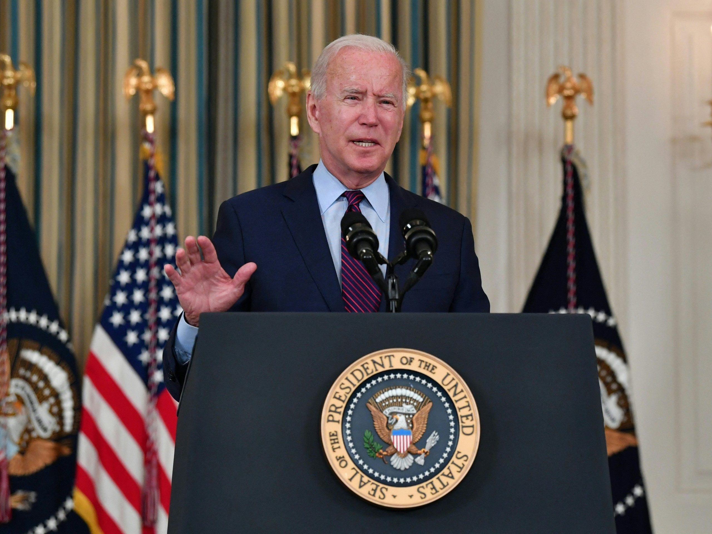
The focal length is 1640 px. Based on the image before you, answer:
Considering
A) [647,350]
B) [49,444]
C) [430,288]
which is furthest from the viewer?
[647,350]

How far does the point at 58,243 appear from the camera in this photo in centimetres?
902

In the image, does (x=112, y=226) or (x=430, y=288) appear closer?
(x=430, y=288)

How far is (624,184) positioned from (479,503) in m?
7.34

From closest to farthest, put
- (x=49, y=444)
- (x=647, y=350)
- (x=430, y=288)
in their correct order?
(x=430, y=288) < (x=49, y=444) < (x=647, y=350)

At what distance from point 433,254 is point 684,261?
7163 millimetres

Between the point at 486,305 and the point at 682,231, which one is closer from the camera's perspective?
the point at 486,305

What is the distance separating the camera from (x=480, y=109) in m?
9.84

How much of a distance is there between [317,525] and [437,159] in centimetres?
684

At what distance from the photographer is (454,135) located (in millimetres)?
9586

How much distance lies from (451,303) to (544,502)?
163 cm

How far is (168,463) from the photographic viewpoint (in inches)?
326

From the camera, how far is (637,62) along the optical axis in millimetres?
9984

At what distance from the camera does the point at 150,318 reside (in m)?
8.42

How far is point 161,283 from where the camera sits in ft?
27.9

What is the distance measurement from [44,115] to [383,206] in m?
5.15

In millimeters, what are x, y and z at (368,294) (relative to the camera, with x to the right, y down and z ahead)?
(30, 63, 3801)

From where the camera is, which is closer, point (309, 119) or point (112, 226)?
point (309, 119)

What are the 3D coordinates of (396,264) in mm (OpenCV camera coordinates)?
(75, -4, 3057)

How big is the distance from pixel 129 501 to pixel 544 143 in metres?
3.26

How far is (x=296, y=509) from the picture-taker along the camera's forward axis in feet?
8.13

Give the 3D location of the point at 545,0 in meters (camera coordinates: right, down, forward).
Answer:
(1.12, -1.58, 9.74)

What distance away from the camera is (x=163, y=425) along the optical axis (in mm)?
8297
